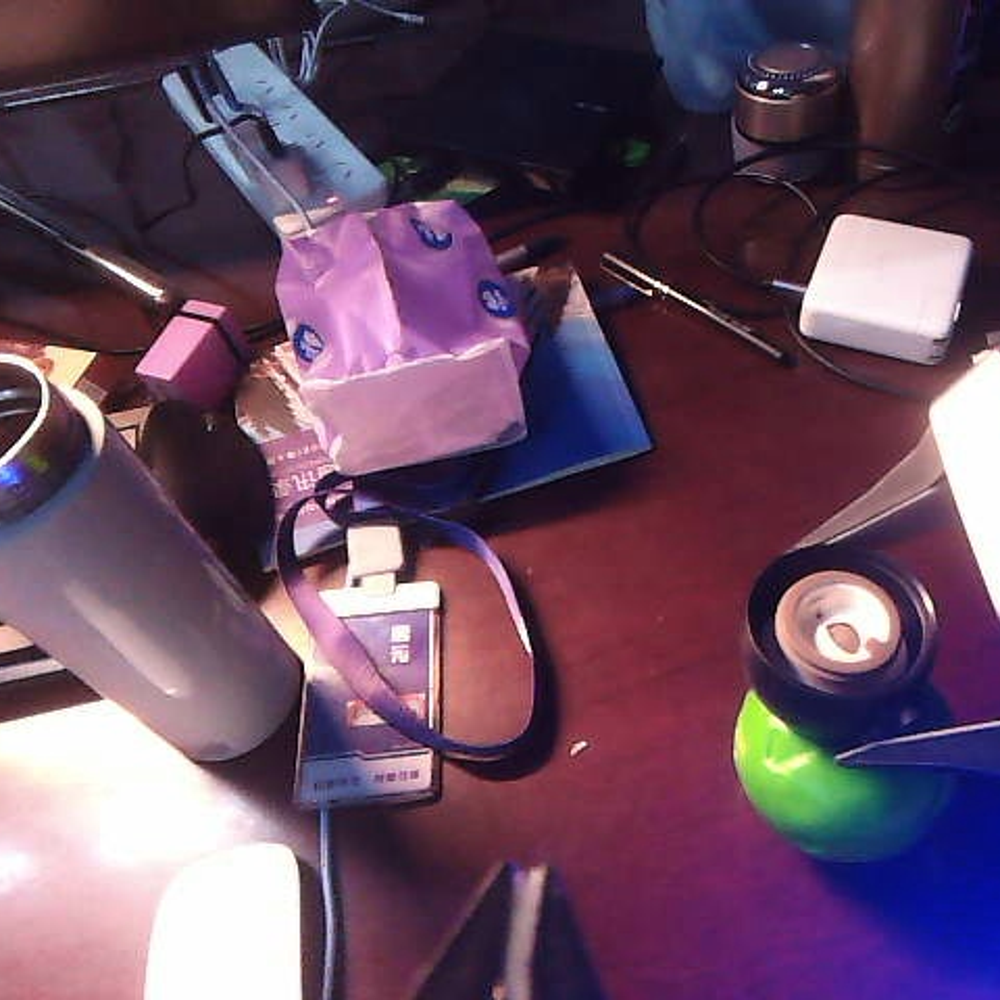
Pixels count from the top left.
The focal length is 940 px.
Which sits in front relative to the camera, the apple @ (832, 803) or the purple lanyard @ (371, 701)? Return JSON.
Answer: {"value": "apple"}
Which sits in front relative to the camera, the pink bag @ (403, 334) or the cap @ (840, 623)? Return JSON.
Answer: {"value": "cap"}
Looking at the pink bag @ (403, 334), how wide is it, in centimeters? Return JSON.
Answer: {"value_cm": 11.7}
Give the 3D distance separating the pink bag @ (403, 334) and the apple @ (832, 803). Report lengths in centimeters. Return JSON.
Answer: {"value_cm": 27.2}
